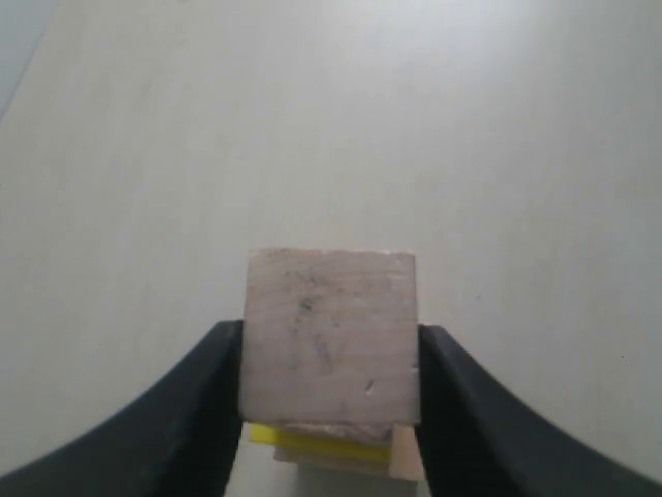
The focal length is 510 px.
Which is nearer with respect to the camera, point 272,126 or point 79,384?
point 79,384

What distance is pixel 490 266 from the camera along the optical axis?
385mm

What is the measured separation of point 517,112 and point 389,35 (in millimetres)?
146

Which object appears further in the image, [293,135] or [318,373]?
[293,135]

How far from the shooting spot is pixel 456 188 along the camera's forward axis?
417 millimetres

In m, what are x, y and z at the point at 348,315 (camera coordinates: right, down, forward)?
(0.004, 0.020, 0.111)

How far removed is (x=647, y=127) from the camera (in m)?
0.419

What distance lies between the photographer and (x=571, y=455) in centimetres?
7.1

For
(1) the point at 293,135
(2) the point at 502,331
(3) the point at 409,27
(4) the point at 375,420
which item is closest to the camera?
(4) the point at 375,420

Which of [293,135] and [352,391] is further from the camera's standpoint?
[293,135]

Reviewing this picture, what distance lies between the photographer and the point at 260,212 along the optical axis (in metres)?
0.429

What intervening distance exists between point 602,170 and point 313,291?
0.371 m

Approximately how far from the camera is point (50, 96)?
51.8cm

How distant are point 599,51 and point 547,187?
0.150 m

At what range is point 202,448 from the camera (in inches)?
3.35

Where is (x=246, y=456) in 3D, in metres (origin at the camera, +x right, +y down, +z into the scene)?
(-0.011, 0.030, 0.067)

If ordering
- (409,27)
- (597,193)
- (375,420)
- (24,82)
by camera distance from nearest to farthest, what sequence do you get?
1. (375,420)
2. (597,193)
3. (409,27)
4. (24,82)

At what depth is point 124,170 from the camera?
467mm

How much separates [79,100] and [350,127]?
0.275 meters

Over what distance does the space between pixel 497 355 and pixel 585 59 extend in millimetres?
279

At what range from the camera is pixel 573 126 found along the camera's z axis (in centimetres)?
42.7

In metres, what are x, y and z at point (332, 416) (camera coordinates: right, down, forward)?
(0.001, 0.038, 0.101)

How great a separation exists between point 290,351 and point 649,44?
489mm
